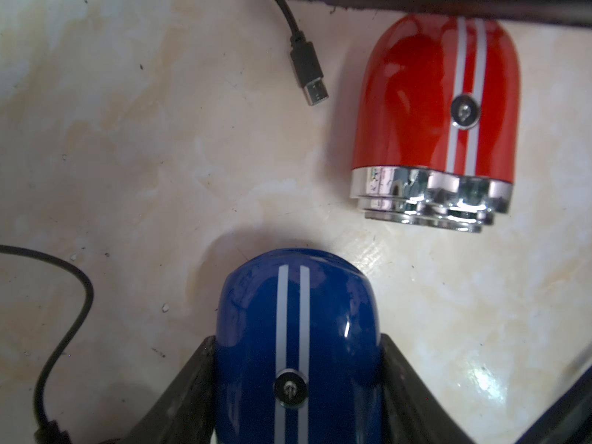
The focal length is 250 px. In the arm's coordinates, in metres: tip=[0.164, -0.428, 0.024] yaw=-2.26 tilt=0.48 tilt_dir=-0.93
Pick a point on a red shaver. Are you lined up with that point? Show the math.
Red shaver: pixel (426, 107)
Spot straight below the gripper: (291, 354)
Error right in the image ≈ 0.040 m
Error up in the image ≈ 0.082 m
Image right, in the arm's axes = (cos(yaw), sin(yaw)) = (cos(-2.26), sin(-2.26)) = (-0.636, -0.772)
Image up, in the arm's axes = (-sin(yaw), cos(yaw)) = (0.772, -0.636)
Move = error right * image right + error up * image up = 0.040 * (-0.636, -0.772) + 0.082 * (0.772, -0.636) = (0.038, -0.083) m
Target = tip + move = (0.164, -0.428) + (0.038, -0.083) = (0.202, -0.511) m
Distance to move = sqrt(0.038^2 + (-0.083)^2) = 0.091 m
Lined up (within 0.02 m)? 0.091 >= 0.02, so no
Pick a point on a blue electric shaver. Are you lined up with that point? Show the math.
Blue electric shaver: pixel (295, 307)
Spot straight below the gripper: (291, 354)
Error right in the image ≈ -0.002 m
Error up in the image ≈ 0.027 m
Image right, in the arm's axes = (cos(yaw), sin(yaw)) = (cos(-2.26), sin(-2.26)) = (-0.636, -0.772)
Image up, in the arm's axes = (-sin(yaw), cos(yaw)) = (0.772, -0.636)
Move = error right * image right + error up * image up = -0.002 * (-0.636, -0.772) + 0.027 * (0.772, -0.636) = (0.022, -0.016) m
Target = tip + move = (0.164, -0.428) + (0.022, -0.016) = (0.186, -0.444) m
Distance to move = sqrt(0.022^2 + (-0.016)^2) = 0.027 m
Lined up (within 0.02 m)? 0.027 >= 0.02, so no
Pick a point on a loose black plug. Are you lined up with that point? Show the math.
Loose black plug: pixel (309, 73)
Spot straight below the gripper: (291, 354)
Error right in the image ≈ 0.008 m
Error up in the image ≈ 0.105 m
Image right, in the arm's axes = (cos(yaw), sin(yaw)) = (cos(-2.26), sin(-2.26)) = (-0.636, -0.772)
Image up, in the arm's axes = (-sin(yaw), cos(yaw)) = (0.772, -0.636)
Move = error right * image right + error up * image up = 0.008 * (-0.636, -0.772) + 0.105 * (0.772, -0.636) = (0.076, -0.073) m
Target = tip + move = (0.164, -0.428) + (0.076, -0.073) = (0.240, -0.501) m
Distance to move = sqrt(0.076^2 + (-0.073)^2) = 0.105 m
Lined up (within 0.02 m)? 0.105 >= 0.02, so no
